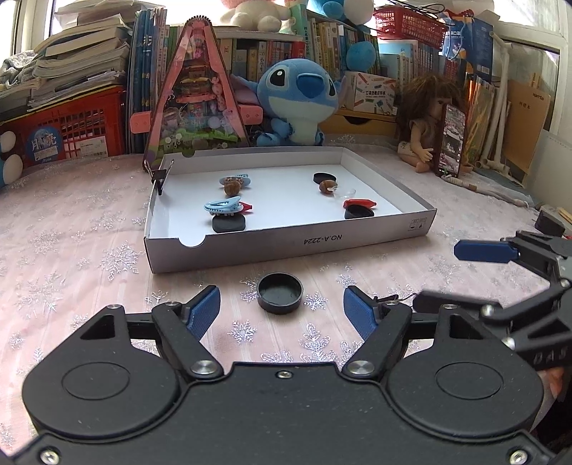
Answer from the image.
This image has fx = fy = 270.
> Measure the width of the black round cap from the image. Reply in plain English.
Measured across, the black round cap comes to 34 millimetres.
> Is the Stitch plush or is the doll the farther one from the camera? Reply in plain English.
Between the doll and the Stitch plush, the one that lies farther from the camera is the doll.
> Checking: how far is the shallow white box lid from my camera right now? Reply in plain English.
The photo places the shallow white box lid at a depth of 227 millimetres.
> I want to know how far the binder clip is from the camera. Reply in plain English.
The binder clip has a depth from the camera of 281 millimetres.
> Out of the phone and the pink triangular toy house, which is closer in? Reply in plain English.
Between the phone and the pink triangular toy house, the one more in the foreground is the pink triangular toy house.
